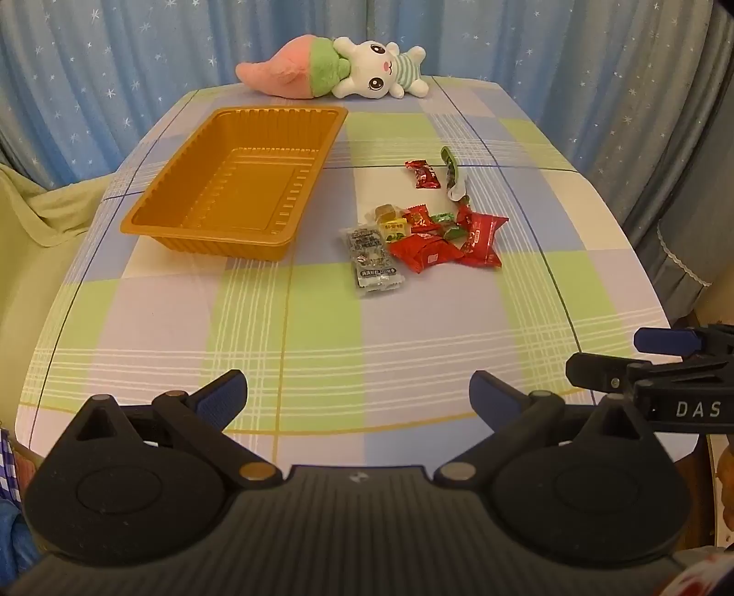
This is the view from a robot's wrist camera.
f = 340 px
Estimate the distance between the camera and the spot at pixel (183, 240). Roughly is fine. The depth is 33 centimetres.
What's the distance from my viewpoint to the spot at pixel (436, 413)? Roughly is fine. Close to 27 centimetres.
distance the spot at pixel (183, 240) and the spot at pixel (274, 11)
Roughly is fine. 70 centimetres
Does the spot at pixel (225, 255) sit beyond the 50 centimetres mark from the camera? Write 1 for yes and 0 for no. 0
